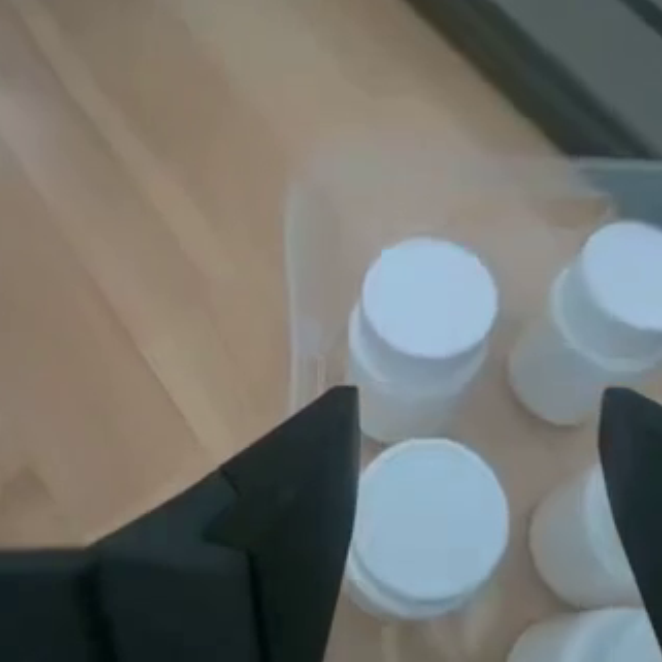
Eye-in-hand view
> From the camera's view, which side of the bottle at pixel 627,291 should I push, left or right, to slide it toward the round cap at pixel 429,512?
right
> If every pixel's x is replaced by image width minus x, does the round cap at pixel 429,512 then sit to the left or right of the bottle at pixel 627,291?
right
